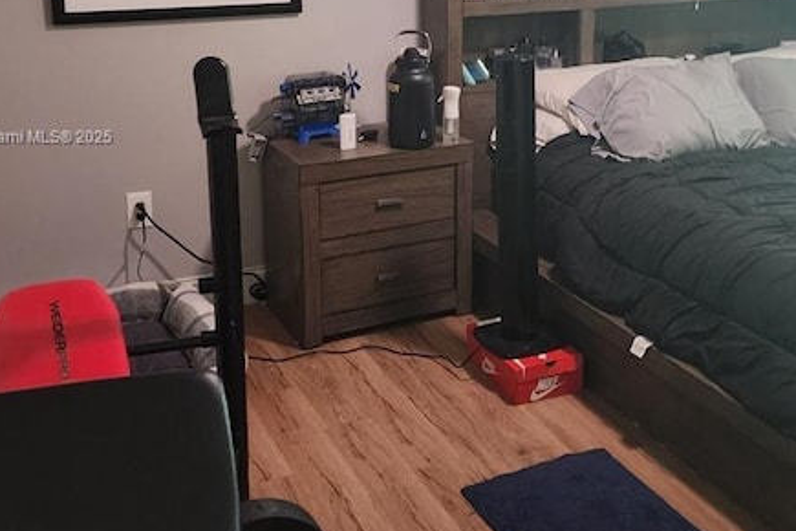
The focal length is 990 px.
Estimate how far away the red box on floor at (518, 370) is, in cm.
298.4
